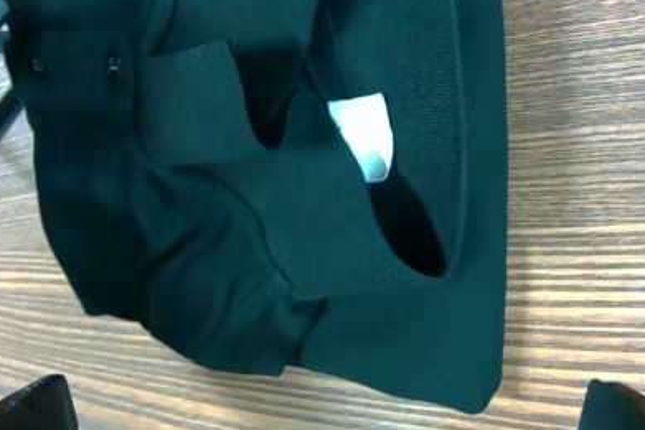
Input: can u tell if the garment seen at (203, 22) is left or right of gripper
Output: Left
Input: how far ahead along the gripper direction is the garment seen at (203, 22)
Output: About 15.4 centimeters
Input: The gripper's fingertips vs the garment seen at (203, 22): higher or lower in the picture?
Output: Lower
